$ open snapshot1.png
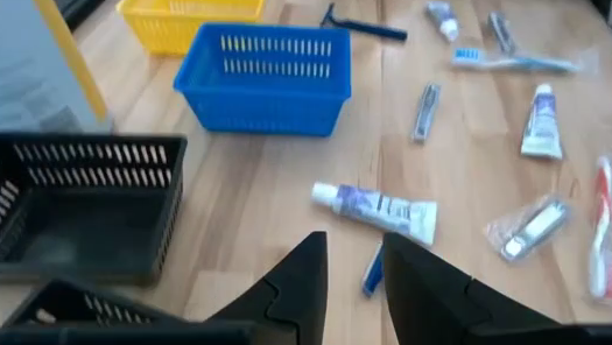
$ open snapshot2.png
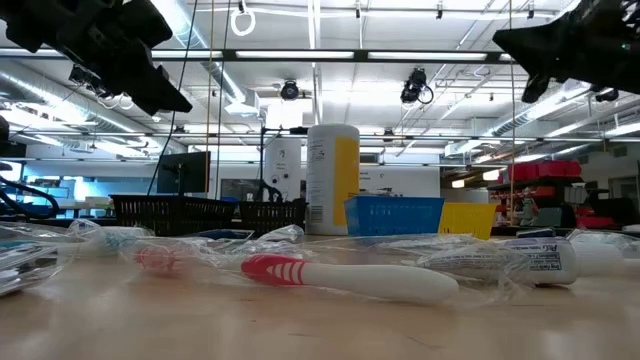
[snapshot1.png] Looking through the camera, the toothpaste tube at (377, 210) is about 0.29 meters away.
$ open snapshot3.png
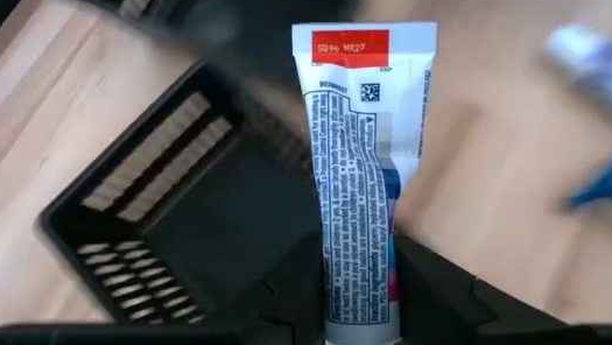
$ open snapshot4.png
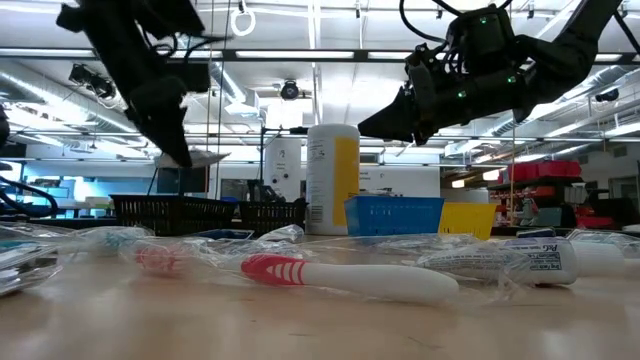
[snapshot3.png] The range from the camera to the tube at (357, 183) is 0.09 meters.
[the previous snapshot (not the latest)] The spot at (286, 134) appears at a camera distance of 0.18 meters.
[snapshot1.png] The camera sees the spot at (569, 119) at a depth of 0.40 meters.
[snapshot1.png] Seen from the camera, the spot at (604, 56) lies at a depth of 0.48 meters.
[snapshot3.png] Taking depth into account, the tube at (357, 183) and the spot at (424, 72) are 0.03 meters apart.
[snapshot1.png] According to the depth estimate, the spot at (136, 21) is 0.42 meters from the camera.
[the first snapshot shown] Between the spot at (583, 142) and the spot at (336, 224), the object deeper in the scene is the spot at (583, 142).
